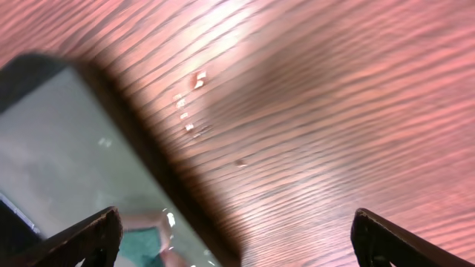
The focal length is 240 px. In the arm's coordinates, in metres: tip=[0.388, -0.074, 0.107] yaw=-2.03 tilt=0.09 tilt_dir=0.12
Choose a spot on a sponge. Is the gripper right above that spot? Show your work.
Sponge: pixel (145, 248)
Where the gripper would land: (242, 127)
Gap right in the picture ≈ -0.085 m
Gap up in the picture ≈ -0.107 m
Picture right, in the arm's axes = (cos(yaw), sin(yaw)) = (cos(-2.03), sin(-2.03)) = (-0.443, -0.896)
Picture up, in the arm's axes = (-sin(yaw), cos(yaw)) = (0.896, -0.443)
Move = gap right * picture right + gap up * picture up = -0.085 * (-0.443, -0.896) + (-0.107) * (0.896, -0.443) = (-0.058, 0.124) m
New position = tip + move = (0.388, -0.074) + (-0.058, 0.124) = (0.330, 0.050) m
Length of the move = sqrt((-0.058)^2 + 0.124^2) = 0.137 m
Lined up (within 0.02 m)? 0.137 >= 0.02, so no
